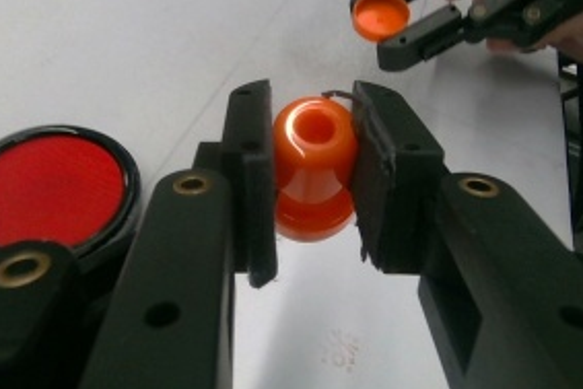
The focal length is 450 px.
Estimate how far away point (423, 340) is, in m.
0.18
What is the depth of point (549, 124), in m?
0.28
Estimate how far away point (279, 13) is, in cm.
30.0
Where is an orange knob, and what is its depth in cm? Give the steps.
Pixel: (314, 136)
Opposite edges: (316, 97), (316, 239)
Span in the image = 239 - 97 = 142 px
Real span ≈ 3.2 cm
Depth = focal length · real span / span in the image = 450 · 3.2 / 142 = 10.1 cm
